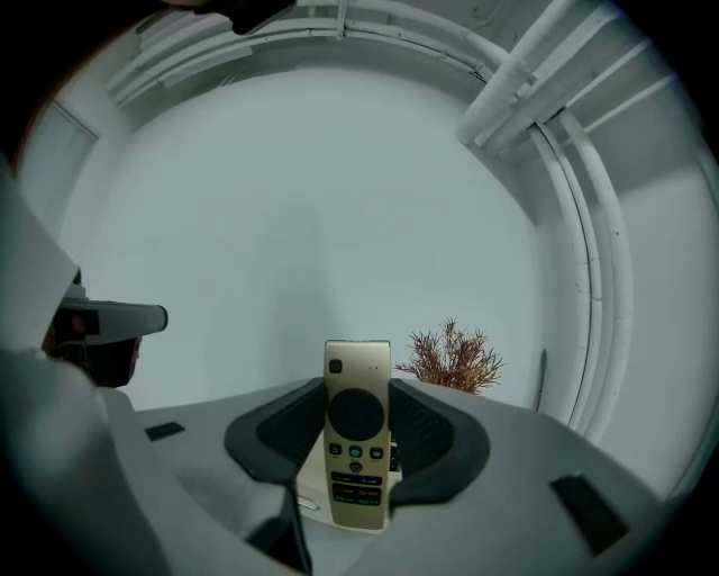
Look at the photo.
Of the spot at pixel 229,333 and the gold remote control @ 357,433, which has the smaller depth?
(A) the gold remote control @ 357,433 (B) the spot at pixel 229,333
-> A
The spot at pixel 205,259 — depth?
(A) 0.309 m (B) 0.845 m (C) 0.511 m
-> C
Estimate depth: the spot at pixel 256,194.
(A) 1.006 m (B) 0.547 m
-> B
